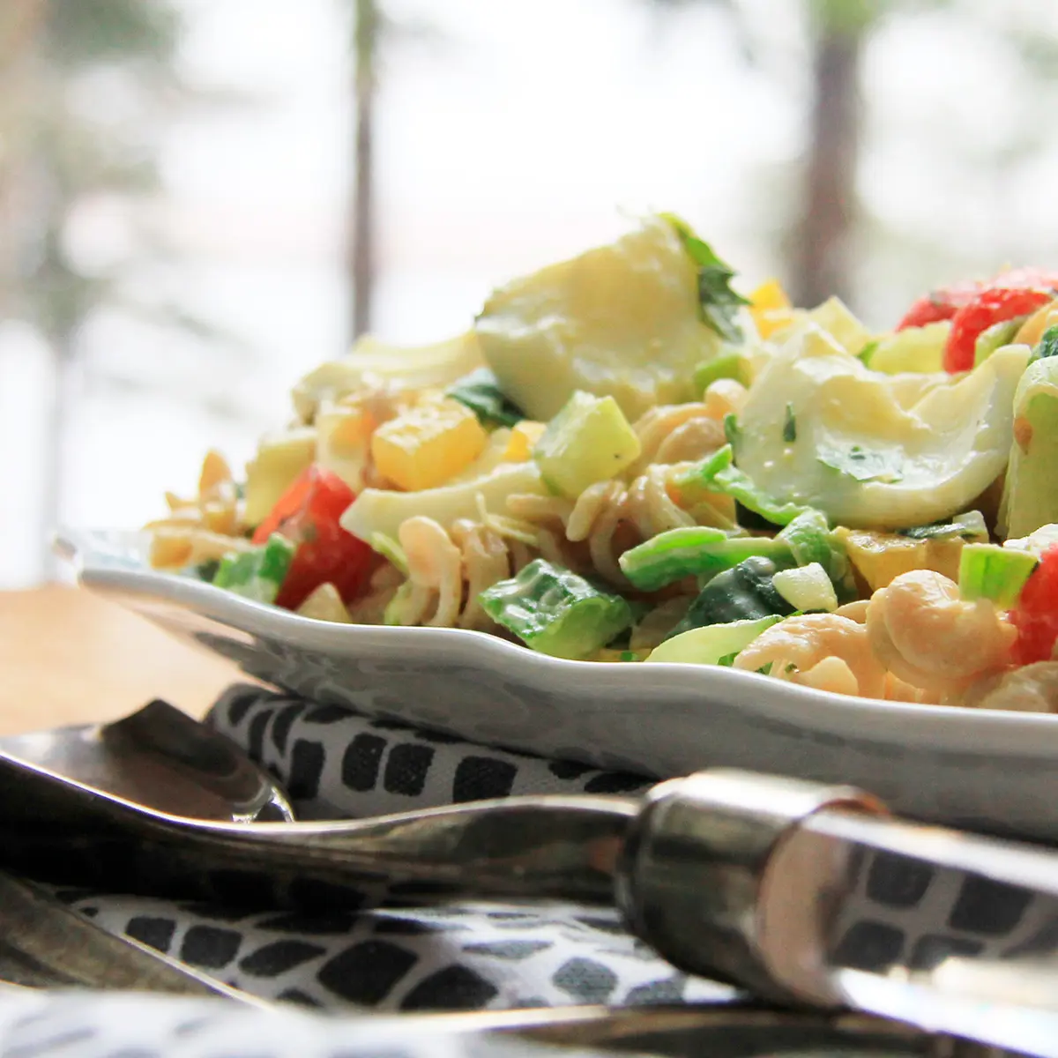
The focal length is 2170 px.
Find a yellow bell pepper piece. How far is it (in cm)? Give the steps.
Position in the image: (428, 444)
Edges: (375, 465), (480, 424)
Size in pixels = √((480 − 375)² + (465 − 424)²) = 113 px
Physical size ≈ 1.7 cm
Distance from the camera = focal length × physical size / size in pixels = 2170 × 1.7 / 113 = 32.6 cm
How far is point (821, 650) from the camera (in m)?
0.246
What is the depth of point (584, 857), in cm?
19.5
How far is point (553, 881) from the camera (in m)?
0.197
